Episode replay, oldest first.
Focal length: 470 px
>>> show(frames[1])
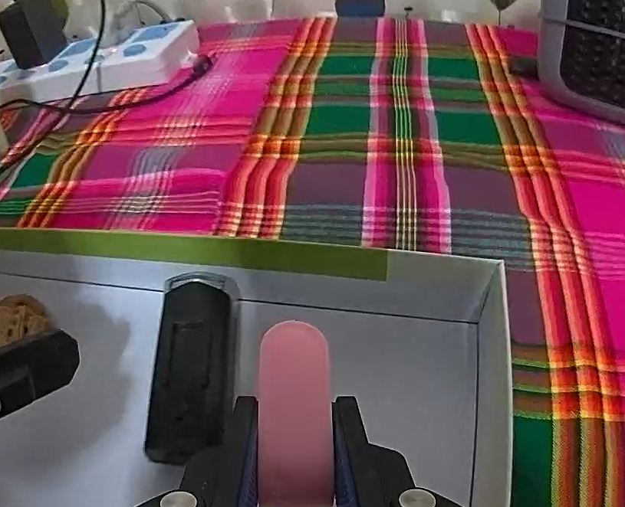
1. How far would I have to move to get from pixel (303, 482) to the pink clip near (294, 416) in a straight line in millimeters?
It comes to 16 millimetres.
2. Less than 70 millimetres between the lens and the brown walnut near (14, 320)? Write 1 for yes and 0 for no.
0
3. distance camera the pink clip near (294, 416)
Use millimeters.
Looks like 106 millimetres.
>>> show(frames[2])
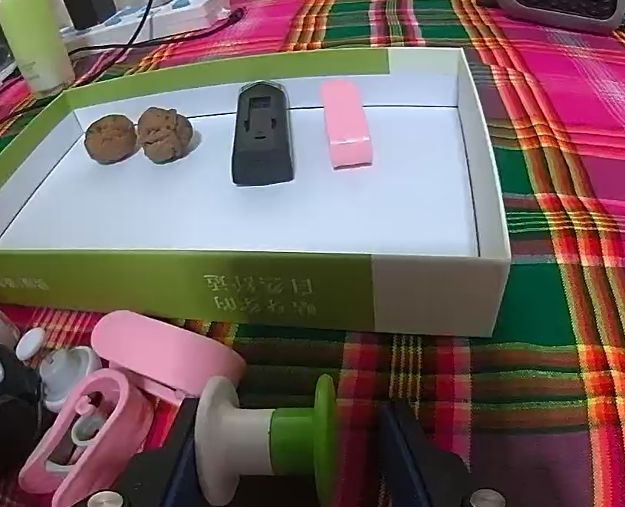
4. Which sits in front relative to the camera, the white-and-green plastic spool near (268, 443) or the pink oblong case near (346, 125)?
The nearer one is the white-and-green plastic spool.
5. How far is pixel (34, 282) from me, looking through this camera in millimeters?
I'd say 160 millimetres.
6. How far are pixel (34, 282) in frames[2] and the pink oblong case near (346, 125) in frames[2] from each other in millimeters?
I'd say 143 millimetres.
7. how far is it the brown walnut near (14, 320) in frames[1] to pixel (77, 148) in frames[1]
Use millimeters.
I get 154 millimetres.
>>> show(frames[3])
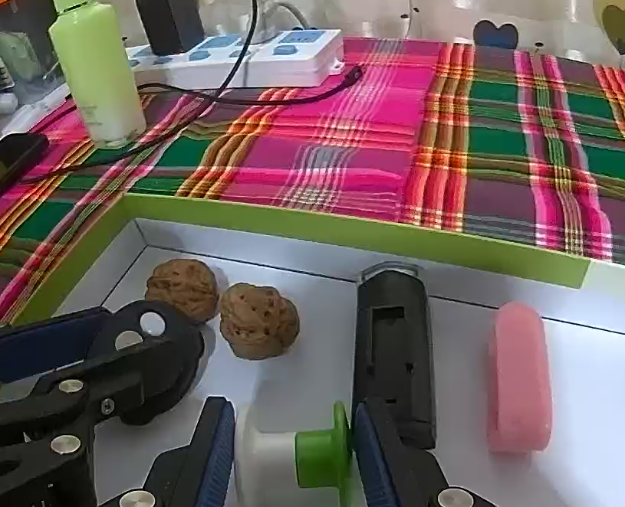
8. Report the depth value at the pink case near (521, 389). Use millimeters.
The camera is 129 millimetres from the pink case near (521, 389).
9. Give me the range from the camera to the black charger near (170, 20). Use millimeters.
Approximately 372 millimetres.
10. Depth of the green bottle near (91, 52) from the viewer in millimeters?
Close to 280 millimetres.
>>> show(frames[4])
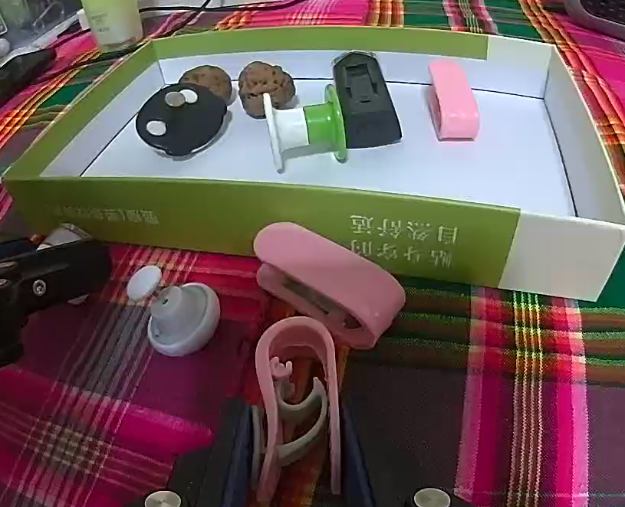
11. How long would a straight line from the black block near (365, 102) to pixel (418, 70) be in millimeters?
I'd say 62 millimetres.
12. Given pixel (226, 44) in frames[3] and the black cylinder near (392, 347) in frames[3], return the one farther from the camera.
Farther: pixel (226, 44) in frames[3]
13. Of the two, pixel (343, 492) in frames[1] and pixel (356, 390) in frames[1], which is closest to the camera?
Pixel (343, 492) in frames[1] is the nearer one.
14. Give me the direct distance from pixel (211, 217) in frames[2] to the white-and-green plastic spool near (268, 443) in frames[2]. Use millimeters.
About 119 millimetres.
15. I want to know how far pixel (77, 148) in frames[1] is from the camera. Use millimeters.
That's 279 millimetres.
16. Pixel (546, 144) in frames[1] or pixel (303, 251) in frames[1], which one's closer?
I'd say pixel (303, 251) in frames[1].
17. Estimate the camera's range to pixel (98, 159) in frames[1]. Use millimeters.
Estimated at 265 millimetres.
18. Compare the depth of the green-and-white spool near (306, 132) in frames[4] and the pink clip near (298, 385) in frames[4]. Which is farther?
My answer is the green-and-white spool.
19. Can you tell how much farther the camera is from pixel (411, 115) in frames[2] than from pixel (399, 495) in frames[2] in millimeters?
143 millimetres behind.
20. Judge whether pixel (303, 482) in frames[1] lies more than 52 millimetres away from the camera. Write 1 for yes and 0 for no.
1
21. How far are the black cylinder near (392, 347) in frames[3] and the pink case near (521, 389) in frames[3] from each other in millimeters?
About 43 millimetres, straight-line.
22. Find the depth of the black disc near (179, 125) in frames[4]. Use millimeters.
Roughly 218 millimetres.
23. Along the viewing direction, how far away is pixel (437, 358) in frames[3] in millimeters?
165 millimetres or so.
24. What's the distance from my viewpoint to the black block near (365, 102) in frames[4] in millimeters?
Its depth is about 205 millimetres.
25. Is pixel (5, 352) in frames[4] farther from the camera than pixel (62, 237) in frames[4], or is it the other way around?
Probably pixel (62, 237) in frames[4].
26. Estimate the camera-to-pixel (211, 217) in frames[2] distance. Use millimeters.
Around 200 millimetres.
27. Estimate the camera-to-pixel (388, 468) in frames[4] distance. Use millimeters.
85 millimetres or so.
